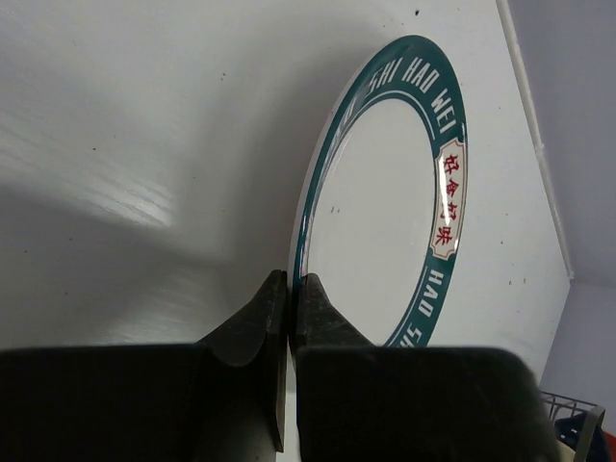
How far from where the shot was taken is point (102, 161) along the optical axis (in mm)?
107

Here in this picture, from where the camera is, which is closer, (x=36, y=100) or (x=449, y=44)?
(x=36, y=100)

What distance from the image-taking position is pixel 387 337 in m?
0.233

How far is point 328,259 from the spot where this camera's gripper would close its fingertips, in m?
0.038

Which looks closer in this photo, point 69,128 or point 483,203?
point 69,128

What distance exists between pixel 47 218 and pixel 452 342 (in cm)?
33.5

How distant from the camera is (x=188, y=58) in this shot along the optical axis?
0.118m

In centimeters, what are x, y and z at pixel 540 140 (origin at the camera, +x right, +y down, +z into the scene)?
(26.4, -11.1, 42.9)

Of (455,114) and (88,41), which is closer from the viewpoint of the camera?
(88,41)

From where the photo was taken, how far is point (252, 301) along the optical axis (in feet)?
0.357

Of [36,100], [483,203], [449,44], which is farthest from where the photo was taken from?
[483,203]

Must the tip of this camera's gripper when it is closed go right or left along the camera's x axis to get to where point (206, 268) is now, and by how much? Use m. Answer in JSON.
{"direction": "left", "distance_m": 0.032}

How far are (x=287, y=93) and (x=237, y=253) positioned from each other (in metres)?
0.066

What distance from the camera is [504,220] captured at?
38.5 centimetres

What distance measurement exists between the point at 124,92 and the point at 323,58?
86 mm

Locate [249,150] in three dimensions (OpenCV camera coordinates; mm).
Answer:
(-23, -32, 142)

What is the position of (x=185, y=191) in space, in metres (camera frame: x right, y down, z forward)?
(-0.042, -0.015, 0.126)

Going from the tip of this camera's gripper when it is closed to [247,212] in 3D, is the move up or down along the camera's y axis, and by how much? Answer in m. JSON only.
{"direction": "up", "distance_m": 0.026}

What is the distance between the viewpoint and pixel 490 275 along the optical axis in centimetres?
38.7

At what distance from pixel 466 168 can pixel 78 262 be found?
0.224 meters

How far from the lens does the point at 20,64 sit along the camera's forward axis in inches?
3.52

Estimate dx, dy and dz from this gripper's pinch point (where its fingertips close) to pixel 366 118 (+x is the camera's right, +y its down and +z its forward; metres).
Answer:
(0.033, -0.073, 0.032)

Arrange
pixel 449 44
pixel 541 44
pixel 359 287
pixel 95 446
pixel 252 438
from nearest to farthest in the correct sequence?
pixel 95 446 → pixel 252 438 → pixel 359 287 → pixel 449 44 → pixel 541 44

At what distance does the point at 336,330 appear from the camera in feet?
0.284

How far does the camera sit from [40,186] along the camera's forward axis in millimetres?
97

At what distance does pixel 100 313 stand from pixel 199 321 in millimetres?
36

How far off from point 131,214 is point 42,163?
26mm
